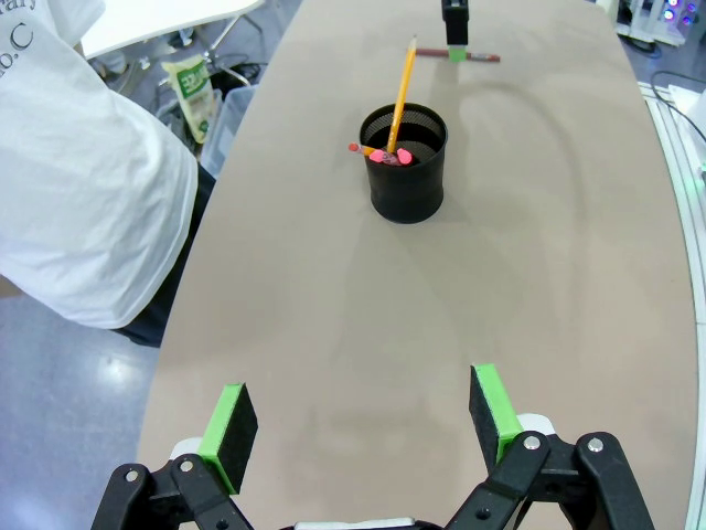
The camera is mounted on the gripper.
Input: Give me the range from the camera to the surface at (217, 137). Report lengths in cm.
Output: 164.1 cm.
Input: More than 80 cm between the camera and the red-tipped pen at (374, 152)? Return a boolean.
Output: False
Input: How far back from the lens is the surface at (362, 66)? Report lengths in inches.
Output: 21.4 in.
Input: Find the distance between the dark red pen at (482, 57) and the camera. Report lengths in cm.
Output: 51.6 cm.
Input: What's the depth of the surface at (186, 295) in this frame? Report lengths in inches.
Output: 17.3 in.
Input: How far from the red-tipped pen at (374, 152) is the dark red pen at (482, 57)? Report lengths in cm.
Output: 33.2 cm.
